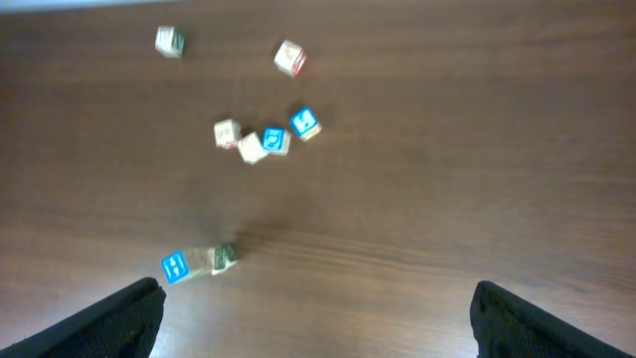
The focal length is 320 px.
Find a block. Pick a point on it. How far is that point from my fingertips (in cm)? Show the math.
Where the fingertips would meet: at (314, 296), depth ~ 9.5 cm
Block: at (290, 58), depth ~ 47.0 cm
Forward = object depth - fingertip depth = 47.0 - 9.5 = 37.5 cm
Right of the fingertips ~ -3.6 cm
Down from the fingertips ~ -20.9 cm
Distance = sqrt(forward**2 + right**2 + down**2) = sqrt(37.5**2 + (-3.6)**2 + (-20.9)**2) = 43.1 cm
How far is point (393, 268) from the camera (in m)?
0.431
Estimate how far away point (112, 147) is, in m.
0.552
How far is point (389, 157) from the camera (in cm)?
45.2
